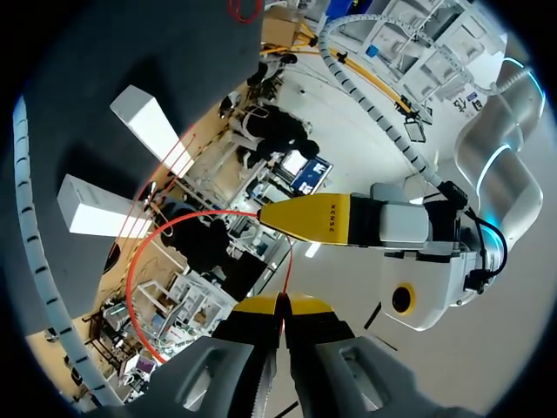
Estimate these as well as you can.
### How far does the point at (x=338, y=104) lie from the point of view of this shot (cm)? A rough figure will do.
225 centimeters

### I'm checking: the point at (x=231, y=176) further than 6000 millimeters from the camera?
no

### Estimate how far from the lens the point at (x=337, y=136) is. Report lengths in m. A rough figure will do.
2.93 meters

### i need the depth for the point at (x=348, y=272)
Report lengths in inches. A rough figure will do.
105 inches

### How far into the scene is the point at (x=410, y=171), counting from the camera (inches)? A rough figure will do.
97 inches

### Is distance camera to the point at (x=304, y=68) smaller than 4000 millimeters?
yes

